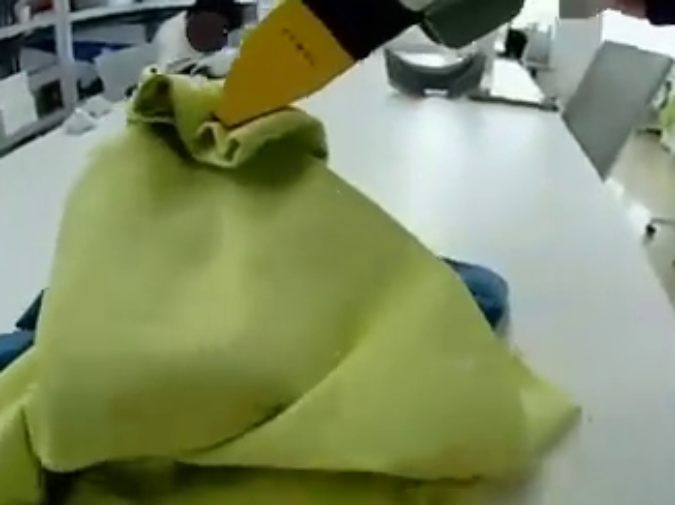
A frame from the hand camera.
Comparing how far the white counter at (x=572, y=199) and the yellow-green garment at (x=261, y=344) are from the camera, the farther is the white counter.
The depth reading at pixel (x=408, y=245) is 13 cm.
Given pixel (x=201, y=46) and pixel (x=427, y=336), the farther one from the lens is pixel (x=201, y=46).
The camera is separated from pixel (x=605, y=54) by 90 cm.
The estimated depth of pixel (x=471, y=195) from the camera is 31 cm.
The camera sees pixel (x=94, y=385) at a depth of 9 cm.
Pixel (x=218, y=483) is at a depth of 12 cm.
